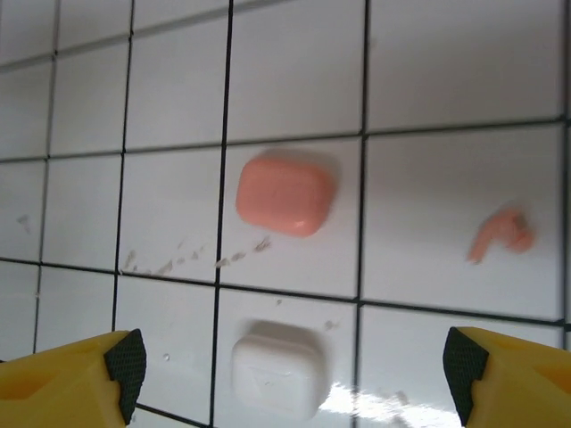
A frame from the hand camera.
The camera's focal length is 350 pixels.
From the wrist camera's view, on which side of the gripper, left or right, could another object sit without sharing the little salmon-pink stemmed earbud at (501, 234)'s side?

Left.

Scanning the image from left to right, would you reach the little salmon-pink stemmed earbud at (501, 234) after or before the gripper?

After.

